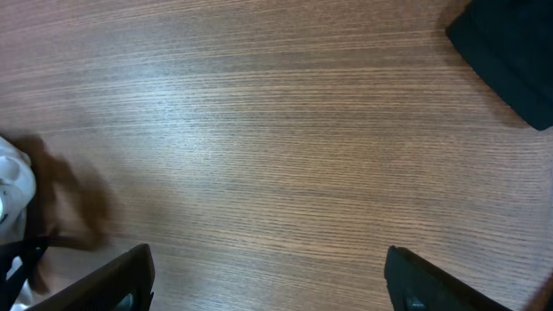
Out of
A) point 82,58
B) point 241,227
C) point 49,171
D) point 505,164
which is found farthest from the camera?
point 49,171

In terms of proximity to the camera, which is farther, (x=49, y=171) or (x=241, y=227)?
(x=49, y=171)

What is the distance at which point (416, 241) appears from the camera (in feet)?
0.703

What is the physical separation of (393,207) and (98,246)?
11.44 inches

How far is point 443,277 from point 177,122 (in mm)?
238

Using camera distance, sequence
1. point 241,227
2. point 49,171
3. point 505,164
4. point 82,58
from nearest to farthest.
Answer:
point 505,164, point 241,227, point 82,58, point 49,171

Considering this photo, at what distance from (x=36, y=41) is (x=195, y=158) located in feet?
0.719

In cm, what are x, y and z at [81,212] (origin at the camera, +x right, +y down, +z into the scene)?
(-20.5, 6.0, 30.0)

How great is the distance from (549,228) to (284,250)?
0.186 meters

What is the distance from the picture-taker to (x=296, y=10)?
0.223 meters

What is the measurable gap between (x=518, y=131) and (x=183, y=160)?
257 millimetres

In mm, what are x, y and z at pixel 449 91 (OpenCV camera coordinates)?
(121, -44, 200)

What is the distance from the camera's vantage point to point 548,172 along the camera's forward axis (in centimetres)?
18.9

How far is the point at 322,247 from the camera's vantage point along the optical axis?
23.4 cm

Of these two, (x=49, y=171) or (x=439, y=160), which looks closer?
(x=439, y=160)

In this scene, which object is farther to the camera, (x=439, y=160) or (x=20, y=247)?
(x=20, y=247)

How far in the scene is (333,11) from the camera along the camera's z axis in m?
0.216

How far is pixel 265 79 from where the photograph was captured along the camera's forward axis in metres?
0.235

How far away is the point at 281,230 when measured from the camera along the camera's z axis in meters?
0.242

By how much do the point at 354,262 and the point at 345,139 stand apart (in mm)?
97

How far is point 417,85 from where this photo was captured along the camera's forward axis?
205mm

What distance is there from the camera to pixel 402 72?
0.680 feet

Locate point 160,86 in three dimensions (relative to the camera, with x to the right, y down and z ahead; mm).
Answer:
(-106, -63, 262)
